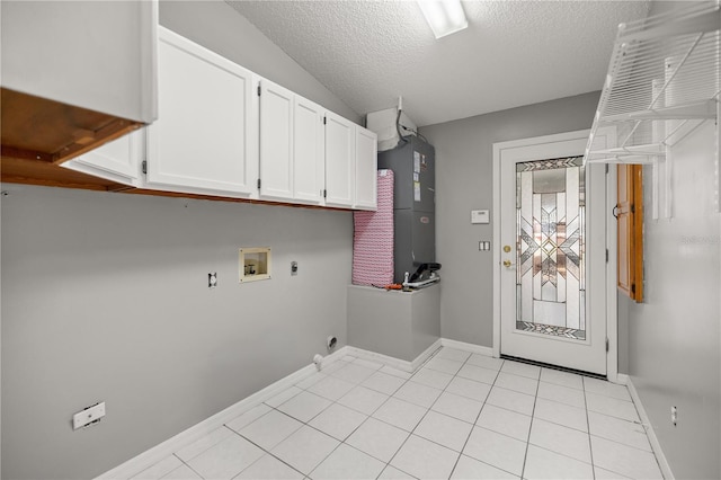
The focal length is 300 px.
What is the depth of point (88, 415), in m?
1.52
